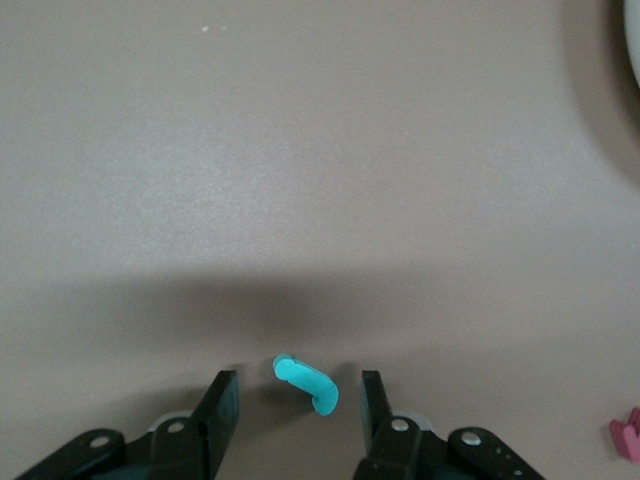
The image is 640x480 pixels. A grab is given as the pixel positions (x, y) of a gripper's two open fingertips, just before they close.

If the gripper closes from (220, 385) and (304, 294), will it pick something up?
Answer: No

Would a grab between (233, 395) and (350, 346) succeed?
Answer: No

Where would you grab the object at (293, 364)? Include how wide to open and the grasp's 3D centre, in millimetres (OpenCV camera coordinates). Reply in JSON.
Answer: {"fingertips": [[279, 410], [333, 346]], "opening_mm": 37, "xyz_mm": [-7, 60, 175]}

